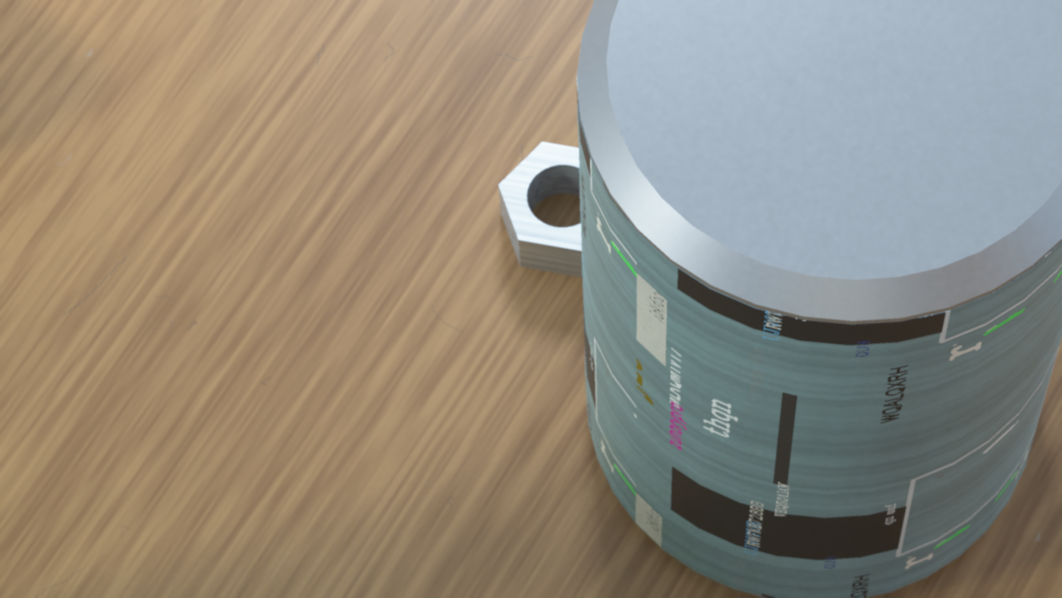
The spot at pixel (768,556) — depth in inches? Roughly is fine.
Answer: 19 inches
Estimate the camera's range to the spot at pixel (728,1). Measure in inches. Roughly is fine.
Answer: 17 inches
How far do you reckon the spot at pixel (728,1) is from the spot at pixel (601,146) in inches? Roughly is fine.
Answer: 1 inch
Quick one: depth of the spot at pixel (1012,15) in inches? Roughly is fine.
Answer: 17 inches
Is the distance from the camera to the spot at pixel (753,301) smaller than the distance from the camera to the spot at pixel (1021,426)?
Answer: Yes
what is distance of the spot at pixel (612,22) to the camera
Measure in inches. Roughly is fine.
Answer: 17 inches
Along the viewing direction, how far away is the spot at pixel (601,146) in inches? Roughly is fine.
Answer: 16 inches
